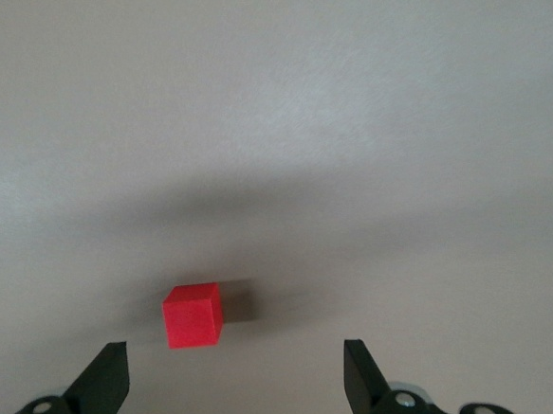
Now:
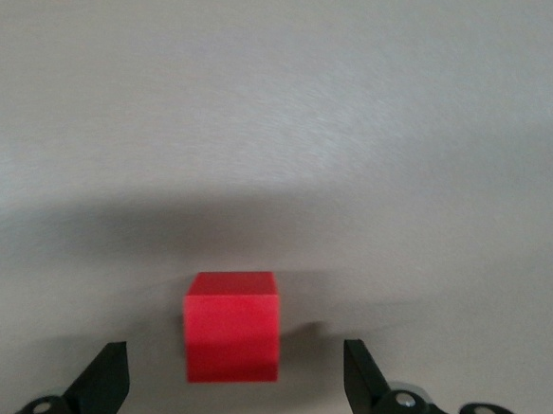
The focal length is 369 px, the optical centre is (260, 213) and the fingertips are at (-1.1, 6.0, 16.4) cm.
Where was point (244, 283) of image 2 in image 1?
[199, 294]
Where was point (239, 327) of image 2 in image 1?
[194, 318]
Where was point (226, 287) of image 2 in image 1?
[187, 297]
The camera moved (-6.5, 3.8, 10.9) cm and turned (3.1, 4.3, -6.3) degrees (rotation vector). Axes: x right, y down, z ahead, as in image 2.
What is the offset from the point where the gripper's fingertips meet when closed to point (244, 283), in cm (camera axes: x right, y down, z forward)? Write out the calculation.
Same point in image 1: (199, 294)
Lens distortion: small
Corrected for the turn = (199, 294) rotated by (-3.1, -4.3, 6.3) degrees = (159, 308)
Parallax in x = 159 - 244 = -85 px
Pixels from centre = 159 - 260 = -101 px
Depth = (focal length × move right - pixels from centre × move ahead) / parallax = (369 × (-6.5) - (-101) × 10.9) / (-85) = (-2398.5 - (-1100.9)) / (-85) = -1297.6 / (-85) = 15.3 cm
Right of the camera = (x - centre x) × depth / focal length = (244 - 260) × 15.3 / 369 = -0.7 cm
Down from the camera = (y - centre y) × depth / focal length = (283 - 213) × 15.3 / 369 = 2.9 cm
Offset = (right, down, depth) - fingertips = (-0.7, 2.9, 15.3) - (-1.1, 6.0, 16.4) = (0.4, -3.1, -1.1) cm
If I closed now, would that point be between the fingertips? no
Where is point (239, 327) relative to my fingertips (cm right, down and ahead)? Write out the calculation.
Same point in image 1: (194, 318)
Lens distortion: small
Corrected for the turn = (194, 318) rotated by (-3.1, -4.3, 6.3) degrees = (151, 332)
Parallax in x = 151 - 239 = -88 px
Pixels from centre = 151 - 260 = -109 px
Depth = (focal length × move right - pixels from centre × move ahead) / parallax = (369 × (-6.5) - (-109) × 10.9) / (-88) = (-2398.5 - (-1188.1)) / (-88) = -1210.4 / (-88) = 13.8 cm
Right of the camera = (x - centre x) × depth / focal length = (239 - 260) × 13.8 / 369 = -0.8 cm
Down from the camera = (y - centre y) × depth / focal length = (327 - 213) × 13.8 / 369 = 4.3 cm
Offset = (right, down, depth) - fingertips = (-0.8, 4.3, 13.8) - (-1.1, 6.0, 16.4) = (0.3, -1.7, -2.6) cm
If I closed now, would that point be between the fingertips? no
